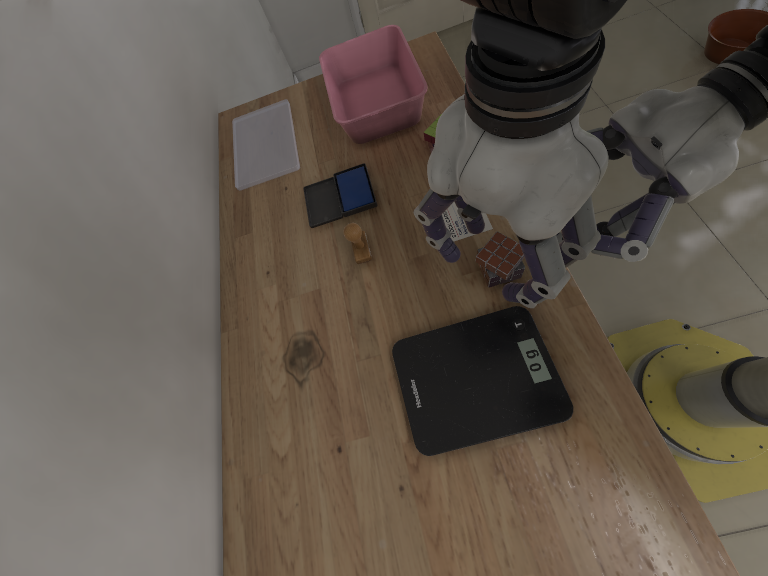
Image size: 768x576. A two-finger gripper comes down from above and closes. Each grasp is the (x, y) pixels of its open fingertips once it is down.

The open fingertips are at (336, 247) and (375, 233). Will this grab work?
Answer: Yes

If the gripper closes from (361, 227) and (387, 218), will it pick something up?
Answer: No

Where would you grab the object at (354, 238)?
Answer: [[342, 242], [368, 233]]

